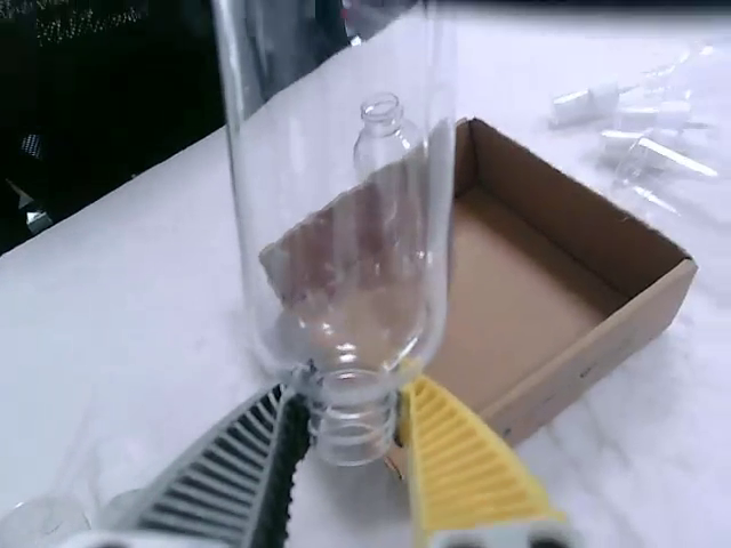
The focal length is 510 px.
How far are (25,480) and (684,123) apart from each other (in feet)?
1.565

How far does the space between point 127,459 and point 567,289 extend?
270mm

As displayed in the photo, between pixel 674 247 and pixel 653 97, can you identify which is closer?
pixel 674 247

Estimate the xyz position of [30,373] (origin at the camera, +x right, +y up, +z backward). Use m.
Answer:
(-0.235, -0.069, -0.362)

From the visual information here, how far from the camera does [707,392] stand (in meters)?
0.243

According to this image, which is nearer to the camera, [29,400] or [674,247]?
[674,247]

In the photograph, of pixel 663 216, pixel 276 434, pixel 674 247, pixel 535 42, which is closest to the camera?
pixel 276 434

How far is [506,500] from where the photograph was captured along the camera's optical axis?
8.5cm

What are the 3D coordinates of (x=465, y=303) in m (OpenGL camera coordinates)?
(0.058, -0.016, -0.304)

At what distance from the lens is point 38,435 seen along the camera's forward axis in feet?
1.073

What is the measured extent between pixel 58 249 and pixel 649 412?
0.453 meters

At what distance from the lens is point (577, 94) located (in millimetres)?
390

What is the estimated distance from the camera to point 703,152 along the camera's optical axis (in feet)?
1.083

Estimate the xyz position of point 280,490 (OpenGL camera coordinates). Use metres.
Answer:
(-0.016, -0.039, -0.093)

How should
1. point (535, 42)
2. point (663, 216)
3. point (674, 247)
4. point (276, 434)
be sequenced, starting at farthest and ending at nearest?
point (535, 42), point (663, 216), point (674, 247), point (276, 434)

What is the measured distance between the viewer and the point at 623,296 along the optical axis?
280mm

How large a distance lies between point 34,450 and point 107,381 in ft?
0.186

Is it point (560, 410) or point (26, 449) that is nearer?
point (560, 410)

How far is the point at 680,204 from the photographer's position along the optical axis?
1.021 feet

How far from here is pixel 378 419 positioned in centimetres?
11.7

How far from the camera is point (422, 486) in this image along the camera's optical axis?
0.093 meters

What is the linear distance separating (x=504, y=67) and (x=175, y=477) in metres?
0.437

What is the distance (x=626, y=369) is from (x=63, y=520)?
31.2cm
